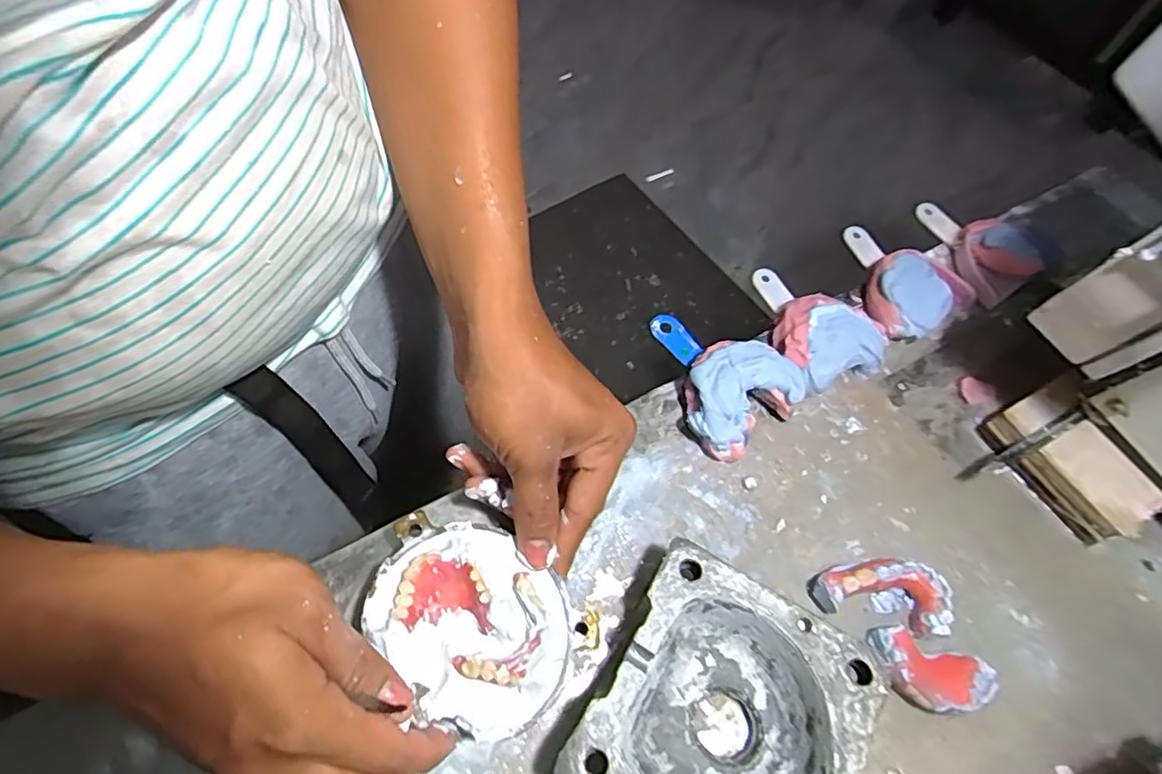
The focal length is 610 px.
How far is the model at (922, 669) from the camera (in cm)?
32.1
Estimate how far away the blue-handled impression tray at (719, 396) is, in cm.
39.9
